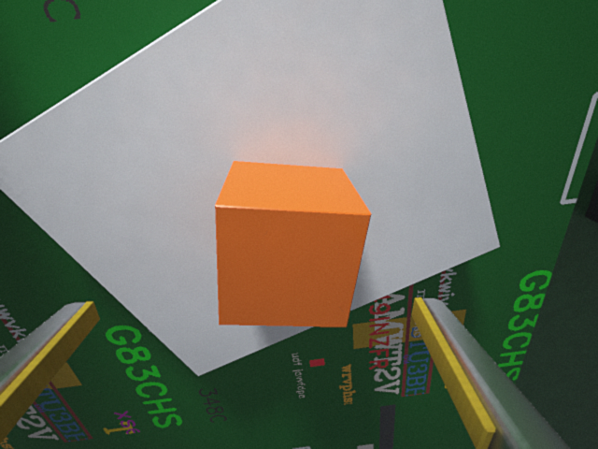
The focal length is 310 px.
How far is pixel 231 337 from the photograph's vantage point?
0.186m

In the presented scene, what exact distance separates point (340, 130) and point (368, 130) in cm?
1.2

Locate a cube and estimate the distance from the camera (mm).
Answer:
(288, 245), 103 mm

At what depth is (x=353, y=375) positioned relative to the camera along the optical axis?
27.7 centimetres

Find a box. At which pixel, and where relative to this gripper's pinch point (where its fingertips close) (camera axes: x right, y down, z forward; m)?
(257, 103), offset (-0.004, -0.075, 0.031)

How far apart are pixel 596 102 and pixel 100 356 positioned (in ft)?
1.238

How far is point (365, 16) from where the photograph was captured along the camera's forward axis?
0.382 ft

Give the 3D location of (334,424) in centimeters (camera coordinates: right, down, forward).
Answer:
(3.6, 19.7, 30.9)

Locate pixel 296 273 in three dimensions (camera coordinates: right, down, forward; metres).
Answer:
(-0.001, 0.017, 0.108)

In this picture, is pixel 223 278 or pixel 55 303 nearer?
pixel 223 278

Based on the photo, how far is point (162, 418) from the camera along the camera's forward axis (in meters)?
0.286

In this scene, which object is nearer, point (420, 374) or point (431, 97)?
point (431, 97)

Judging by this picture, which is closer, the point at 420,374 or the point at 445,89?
the point at 445,89

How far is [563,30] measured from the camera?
0.533 feet

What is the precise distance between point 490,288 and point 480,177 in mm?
131

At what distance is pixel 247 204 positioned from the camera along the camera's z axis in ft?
0.319

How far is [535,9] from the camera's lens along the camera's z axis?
15.7cm

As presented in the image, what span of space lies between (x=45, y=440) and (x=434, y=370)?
36.3 centimetres

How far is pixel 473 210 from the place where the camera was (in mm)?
158
